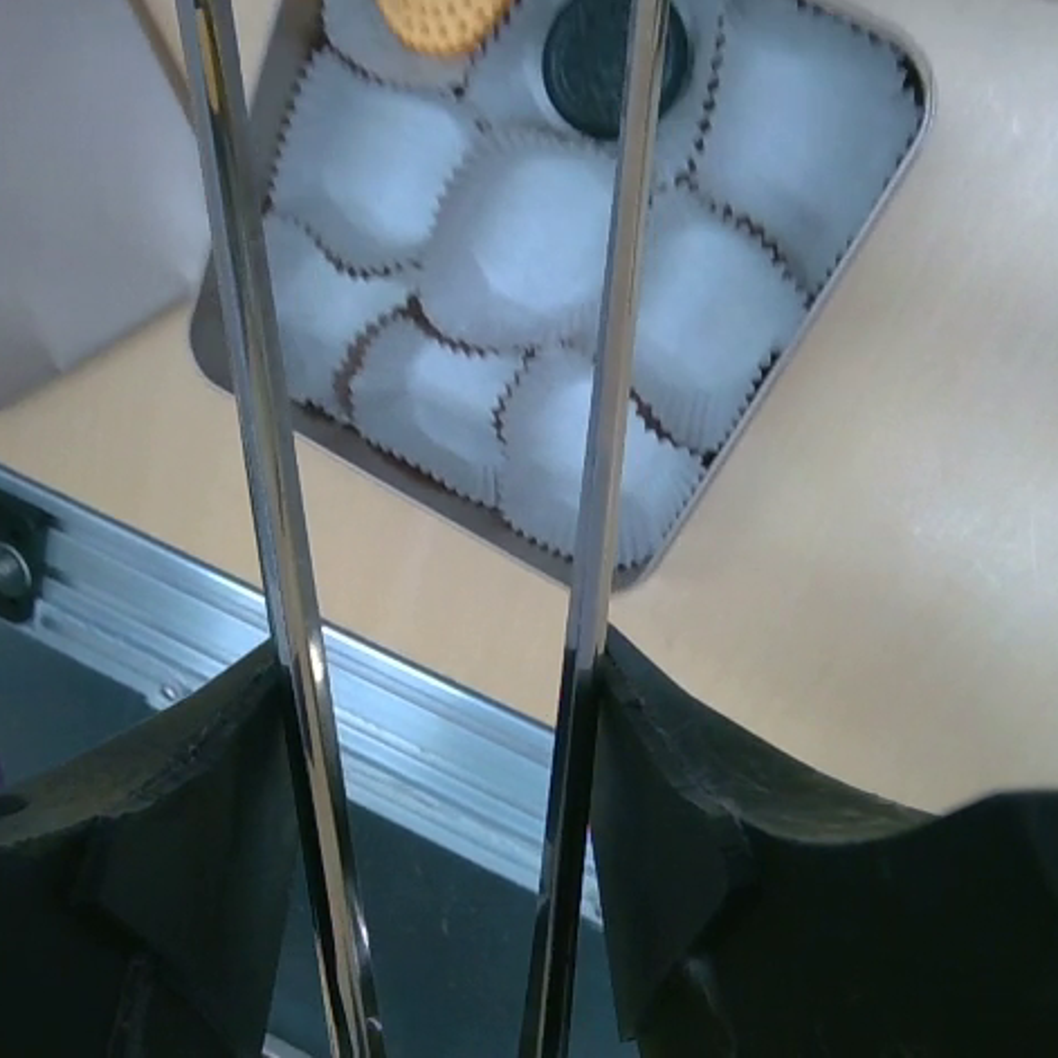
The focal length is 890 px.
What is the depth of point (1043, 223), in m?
0.268
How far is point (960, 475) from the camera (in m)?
0.301
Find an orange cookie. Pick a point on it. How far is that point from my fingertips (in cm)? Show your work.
Where the fingertips would meet: pixel (446, 640), depth ≈ 14.9 cm
Orange cookie: pixel (436, 14), depth ≈ 28.7 cm
Forward = object depth − fingertip depth = 28.7 − 14.9 = 13.8 cm
Right of the fingertips ≈ -0.8 cm
Down from the fingertips ≈ -18.6 cm
Distance = √(forward² + right² + down²) = √(13.8² + (-0.8)² + (-18.6)²) = 23.2 cm
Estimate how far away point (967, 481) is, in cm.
30.1
